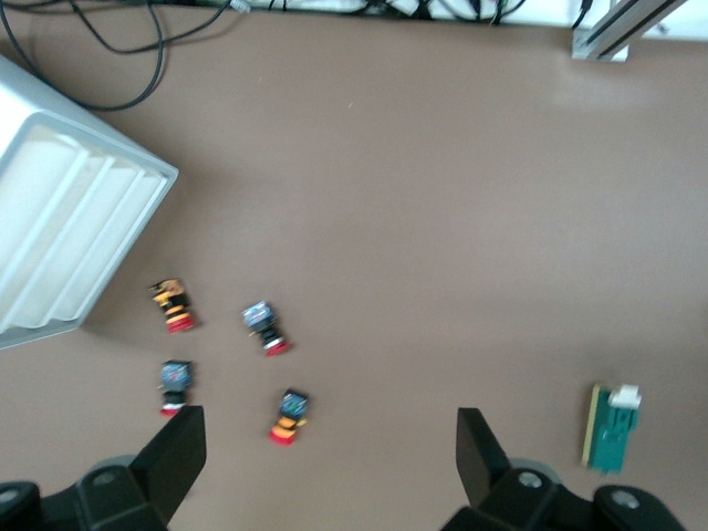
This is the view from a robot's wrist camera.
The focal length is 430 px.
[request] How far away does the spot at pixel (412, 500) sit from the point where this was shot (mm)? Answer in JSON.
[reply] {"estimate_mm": 657}
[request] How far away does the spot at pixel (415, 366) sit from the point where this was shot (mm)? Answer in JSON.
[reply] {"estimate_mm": 649}
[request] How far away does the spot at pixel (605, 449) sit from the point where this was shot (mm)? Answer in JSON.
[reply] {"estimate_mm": 618}
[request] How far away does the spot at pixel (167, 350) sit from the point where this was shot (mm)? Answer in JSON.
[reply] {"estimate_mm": 648}
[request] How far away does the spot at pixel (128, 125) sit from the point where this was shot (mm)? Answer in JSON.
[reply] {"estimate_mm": 632}
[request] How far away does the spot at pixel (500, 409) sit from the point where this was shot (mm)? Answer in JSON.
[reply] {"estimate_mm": 652}
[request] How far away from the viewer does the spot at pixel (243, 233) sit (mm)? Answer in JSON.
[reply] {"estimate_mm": 640}
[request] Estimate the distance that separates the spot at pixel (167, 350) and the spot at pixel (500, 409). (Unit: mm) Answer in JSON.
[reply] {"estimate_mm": 515}
